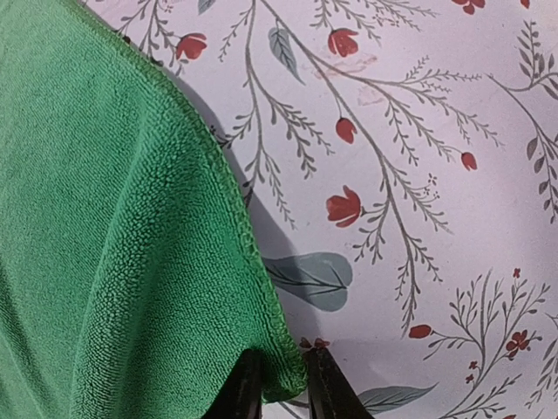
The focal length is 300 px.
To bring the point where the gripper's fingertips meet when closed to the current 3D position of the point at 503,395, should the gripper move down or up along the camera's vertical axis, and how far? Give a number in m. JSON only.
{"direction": "down", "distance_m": 0.032}

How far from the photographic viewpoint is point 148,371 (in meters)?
0.10

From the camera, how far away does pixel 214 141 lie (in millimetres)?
91

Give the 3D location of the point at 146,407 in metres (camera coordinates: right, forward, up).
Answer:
(-0.057, 0.098, -0.085)

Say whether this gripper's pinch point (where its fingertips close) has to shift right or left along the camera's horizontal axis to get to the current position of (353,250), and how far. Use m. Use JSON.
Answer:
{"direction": "right", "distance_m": 0.022}

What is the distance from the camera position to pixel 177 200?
0.09 metres

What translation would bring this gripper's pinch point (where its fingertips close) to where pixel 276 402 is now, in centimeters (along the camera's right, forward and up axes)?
(-0.3, 0.2, -2.1)

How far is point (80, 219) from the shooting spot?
0.10 m

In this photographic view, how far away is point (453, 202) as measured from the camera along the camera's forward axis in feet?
0.29

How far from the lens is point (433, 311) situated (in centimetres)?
9.0

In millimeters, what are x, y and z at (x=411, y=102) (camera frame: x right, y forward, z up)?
(43, 87, 34)

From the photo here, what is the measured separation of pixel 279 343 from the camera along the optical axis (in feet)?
0.29

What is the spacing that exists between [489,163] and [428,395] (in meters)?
0.09

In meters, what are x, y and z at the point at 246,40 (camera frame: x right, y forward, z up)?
(-0.012, 0.090, 0.057)

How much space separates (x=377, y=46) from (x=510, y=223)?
0.08 m

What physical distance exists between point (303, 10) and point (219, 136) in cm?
5.3

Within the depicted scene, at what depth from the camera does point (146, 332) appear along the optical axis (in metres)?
0.10

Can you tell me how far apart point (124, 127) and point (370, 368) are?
4.80 inches

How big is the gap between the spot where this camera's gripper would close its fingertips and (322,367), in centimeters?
2.0

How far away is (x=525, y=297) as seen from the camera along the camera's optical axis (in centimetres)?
8.6

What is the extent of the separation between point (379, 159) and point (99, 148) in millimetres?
97

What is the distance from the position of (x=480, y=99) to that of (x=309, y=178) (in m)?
0.07
